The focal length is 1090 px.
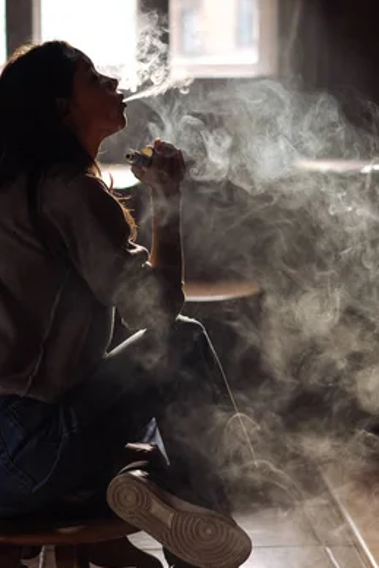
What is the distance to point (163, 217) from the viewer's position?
219 cm

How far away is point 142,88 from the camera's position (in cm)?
509

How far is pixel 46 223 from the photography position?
214 centimetres

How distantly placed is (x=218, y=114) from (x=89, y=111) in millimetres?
2411

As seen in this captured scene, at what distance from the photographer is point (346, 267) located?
13.3ft

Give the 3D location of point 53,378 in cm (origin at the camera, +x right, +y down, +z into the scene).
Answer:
(-27, 19, 214)

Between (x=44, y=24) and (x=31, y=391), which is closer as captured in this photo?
(x=31, y=391)

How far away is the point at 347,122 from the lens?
5.07 meters

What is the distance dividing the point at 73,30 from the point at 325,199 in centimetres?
166

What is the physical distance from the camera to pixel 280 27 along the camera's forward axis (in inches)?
197

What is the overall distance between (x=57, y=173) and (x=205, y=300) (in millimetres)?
1492

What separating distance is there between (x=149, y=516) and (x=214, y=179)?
2.31 meters

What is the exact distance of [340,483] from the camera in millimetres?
3410

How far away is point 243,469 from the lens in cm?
346

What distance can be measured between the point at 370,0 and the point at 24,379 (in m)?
3.35

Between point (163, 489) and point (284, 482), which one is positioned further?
point (284, 482)

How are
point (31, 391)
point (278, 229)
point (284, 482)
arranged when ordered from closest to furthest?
1. point (31, 391)
2. point (284, 482)
3. point (278, 229)

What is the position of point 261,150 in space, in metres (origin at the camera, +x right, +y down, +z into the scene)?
(0.29, -0.54, 4.35)

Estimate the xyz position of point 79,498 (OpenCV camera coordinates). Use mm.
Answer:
(-222, 434, 2212)

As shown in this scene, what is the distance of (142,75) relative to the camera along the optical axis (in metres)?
5.36

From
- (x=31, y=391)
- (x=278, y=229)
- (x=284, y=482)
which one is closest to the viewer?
(x=31, y=391)

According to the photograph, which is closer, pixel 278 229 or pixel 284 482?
pixel 284 482

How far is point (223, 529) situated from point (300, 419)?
78.6 inches
